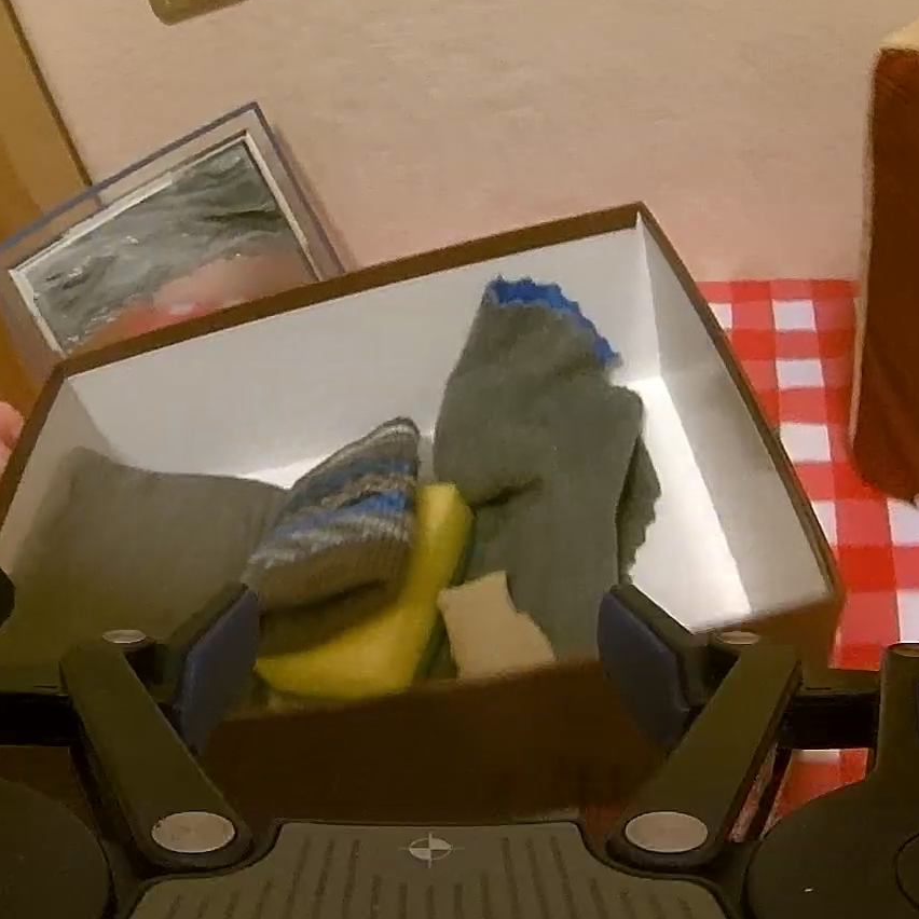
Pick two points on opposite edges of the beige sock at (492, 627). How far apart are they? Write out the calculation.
Real size ~ 3.6 cm
Opposite edges: (449, 640), (529, 617)
Size in the image = sqrt((529 - 449)**2 + (640 - 617)**2) = 83 px
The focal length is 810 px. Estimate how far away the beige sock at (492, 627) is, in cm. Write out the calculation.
Depth = focal length * real size / size in the image = 810 * 3.6 / 83 = 35.1 cm
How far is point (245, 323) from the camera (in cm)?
42.7
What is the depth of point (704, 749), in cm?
7.0
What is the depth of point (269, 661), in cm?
33.8
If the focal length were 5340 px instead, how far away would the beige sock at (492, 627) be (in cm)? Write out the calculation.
Depth = focal length * real size / size in the image = 5340 * 3.6 / 83 = 231.6 cm
